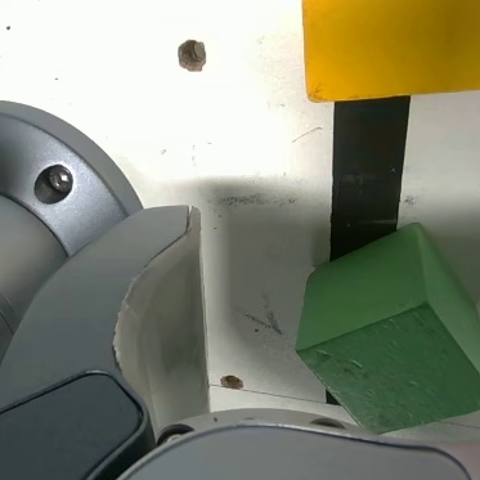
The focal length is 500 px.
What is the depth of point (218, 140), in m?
0.159
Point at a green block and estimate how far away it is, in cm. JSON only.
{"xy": [391, 333], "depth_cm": 12.9}
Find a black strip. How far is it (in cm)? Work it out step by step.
Pixel: (368, 128)
Edge pixels: (333, 177), (400, 179)
Size in the image = sqrt((400 - 333)^2 + (179 - 177)^2) = 67 px
Real size: about 1.9 cm
Distance from the camera = focal length * real size / size in the image = 500 * 1.9 / 67 = 14.2 cm
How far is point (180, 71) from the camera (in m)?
0.150
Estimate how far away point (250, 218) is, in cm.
17.1
